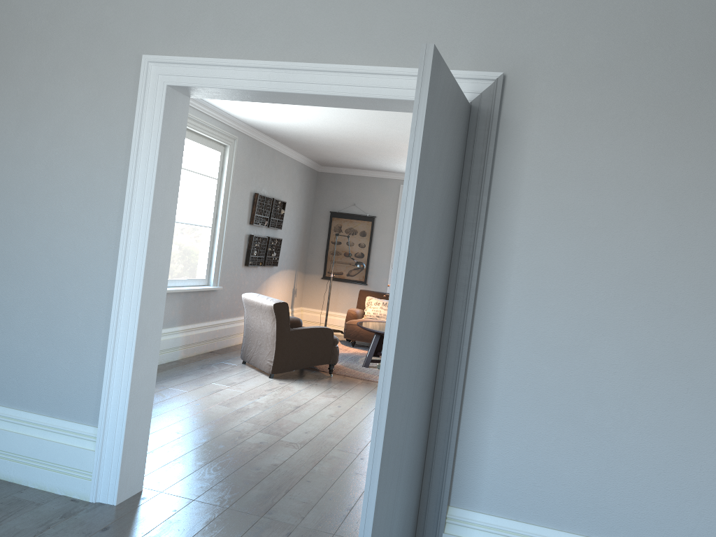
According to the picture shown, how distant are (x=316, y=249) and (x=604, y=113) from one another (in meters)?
8.06

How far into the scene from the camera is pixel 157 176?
119 inches

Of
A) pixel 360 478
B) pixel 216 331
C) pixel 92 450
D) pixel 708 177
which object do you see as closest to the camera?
pixel 708 177

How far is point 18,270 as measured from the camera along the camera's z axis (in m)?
3.21

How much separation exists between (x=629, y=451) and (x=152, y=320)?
2.28m

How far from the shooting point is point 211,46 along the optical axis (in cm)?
296

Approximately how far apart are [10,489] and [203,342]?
161 inches

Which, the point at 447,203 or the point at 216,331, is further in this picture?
the point at 216,331

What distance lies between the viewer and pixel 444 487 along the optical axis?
8.60 ft

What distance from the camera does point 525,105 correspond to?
8.52 feet

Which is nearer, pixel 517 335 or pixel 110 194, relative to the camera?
pixel 517 335

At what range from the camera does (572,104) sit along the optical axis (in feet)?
8.37

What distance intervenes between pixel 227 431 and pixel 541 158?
2993mm

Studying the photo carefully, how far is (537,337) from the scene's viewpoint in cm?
257

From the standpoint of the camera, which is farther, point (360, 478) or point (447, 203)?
point (360, 478)

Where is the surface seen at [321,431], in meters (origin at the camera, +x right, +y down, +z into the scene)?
(-0.28, 1.27, 4.70)

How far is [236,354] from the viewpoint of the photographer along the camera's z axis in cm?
739

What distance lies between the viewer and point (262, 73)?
287cm

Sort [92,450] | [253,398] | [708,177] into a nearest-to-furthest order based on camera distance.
1. [708,177]
2. [92,450]
3. [253,398]

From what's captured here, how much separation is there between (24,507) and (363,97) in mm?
2464

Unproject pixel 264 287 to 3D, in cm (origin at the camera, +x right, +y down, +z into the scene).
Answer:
(-132, 32, 880)

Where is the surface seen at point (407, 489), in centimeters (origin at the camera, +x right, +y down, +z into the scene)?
(20, 88, 243)

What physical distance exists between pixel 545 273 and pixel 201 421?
9.82ft
